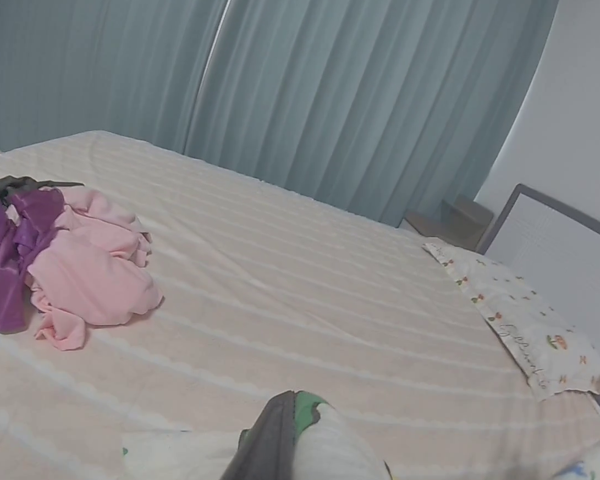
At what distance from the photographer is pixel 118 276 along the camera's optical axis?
327mm

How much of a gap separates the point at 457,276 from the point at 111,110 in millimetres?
1833

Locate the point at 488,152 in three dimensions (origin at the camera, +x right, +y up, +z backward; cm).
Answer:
(108.9, 51.6, -143.7)

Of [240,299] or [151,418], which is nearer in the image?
[151,418]

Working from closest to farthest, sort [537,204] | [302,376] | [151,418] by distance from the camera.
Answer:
[151,418]
[302,376]
[537,204]

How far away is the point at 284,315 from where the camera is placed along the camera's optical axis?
47.0 cm

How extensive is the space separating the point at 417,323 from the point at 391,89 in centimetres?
118.4

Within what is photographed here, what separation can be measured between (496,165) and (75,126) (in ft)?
8.138

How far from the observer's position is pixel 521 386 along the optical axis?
0.492 metres

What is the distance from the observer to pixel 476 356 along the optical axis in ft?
1.823

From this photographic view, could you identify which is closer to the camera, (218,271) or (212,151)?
(218,271)

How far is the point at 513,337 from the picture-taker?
612 mm

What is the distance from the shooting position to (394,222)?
1676mm

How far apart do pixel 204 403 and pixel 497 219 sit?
59.68 inches

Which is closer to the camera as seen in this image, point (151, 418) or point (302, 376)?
point (151, 418)

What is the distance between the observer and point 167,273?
18.03 inches

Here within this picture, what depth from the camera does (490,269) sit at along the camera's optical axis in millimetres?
907

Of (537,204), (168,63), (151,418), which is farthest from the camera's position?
(168,63)

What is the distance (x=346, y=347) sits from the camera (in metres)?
0.454

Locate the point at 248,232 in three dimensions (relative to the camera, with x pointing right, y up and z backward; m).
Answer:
(-0.130, 0.020, -0.706)

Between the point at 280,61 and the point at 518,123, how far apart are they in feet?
4.368

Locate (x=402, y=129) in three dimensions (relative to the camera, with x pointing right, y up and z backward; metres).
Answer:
(0.541, 0.583, -1.401)

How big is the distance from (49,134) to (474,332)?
234.2 centimetres
